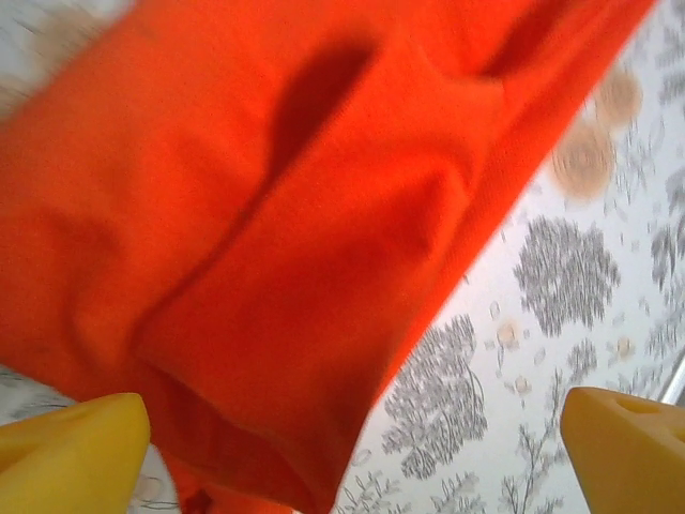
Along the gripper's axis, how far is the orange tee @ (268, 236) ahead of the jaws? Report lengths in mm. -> 61mm
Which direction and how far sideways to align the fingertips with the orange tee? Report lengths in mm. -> Left 29mm
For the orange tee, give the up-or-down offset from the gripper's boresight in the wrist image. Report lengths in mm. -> Up 17mm
